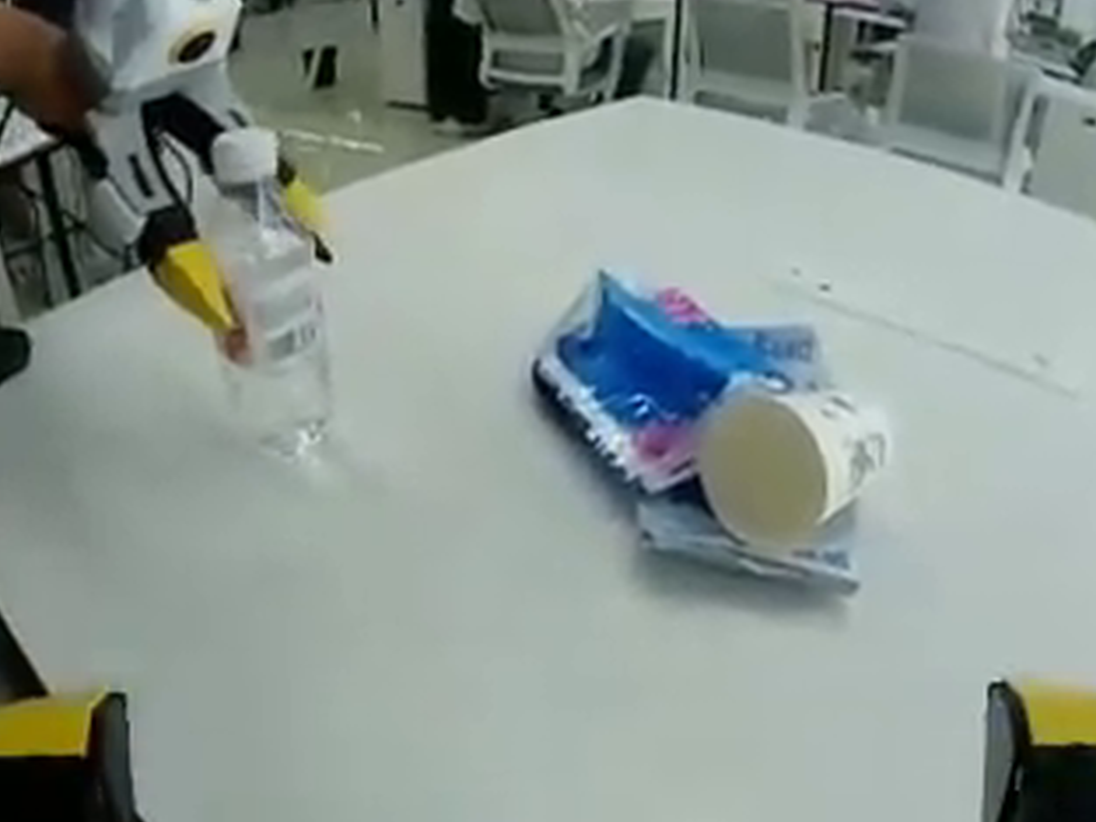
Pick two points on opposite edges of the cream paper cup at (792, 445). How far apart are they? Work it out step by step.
Actual size: about 8.2 cm
Endpoints: (721, 527), (839, 393)
Size in the image = sqrt((839 - 721)^2 + (527 - 393)^2) = 179 px
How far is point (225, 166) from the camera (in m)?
0.31
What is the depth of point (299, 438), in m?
0.39
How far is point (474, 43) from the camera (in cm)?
341.3
